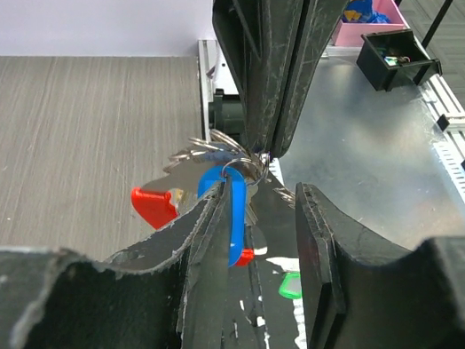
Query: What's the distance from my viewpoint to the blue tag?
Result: 141 millimeters
